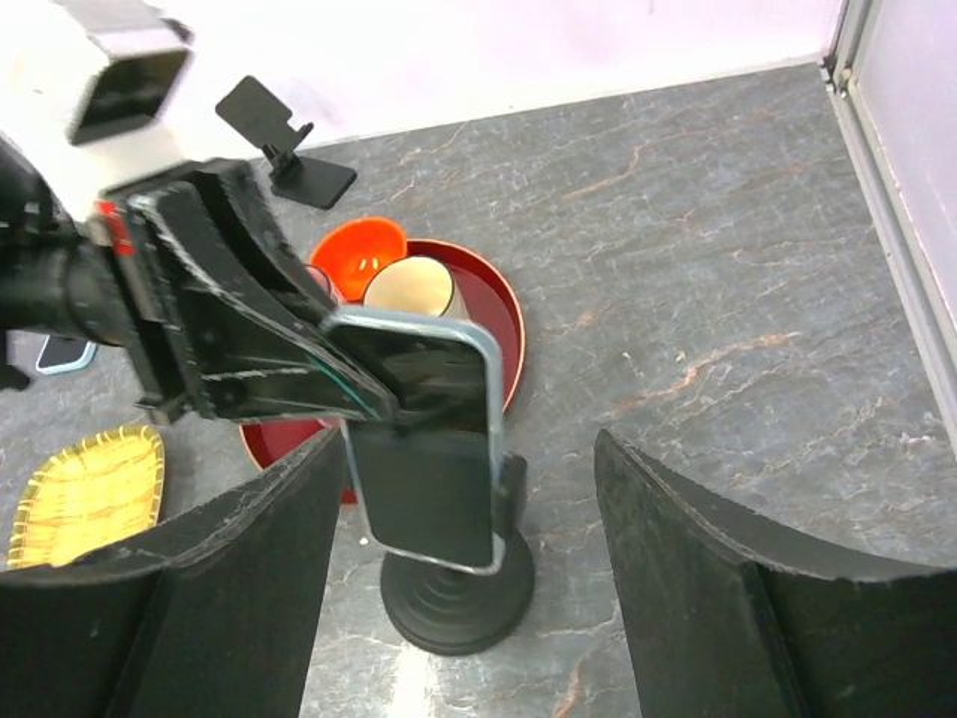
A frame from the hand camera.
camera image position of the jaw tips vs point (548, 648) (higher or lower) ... higher
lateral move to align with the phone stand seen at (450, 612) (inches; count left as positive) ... 0.6
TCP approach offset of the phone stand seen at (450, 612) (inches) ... 2.0
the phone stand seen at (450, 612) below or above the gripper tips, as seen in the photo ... below
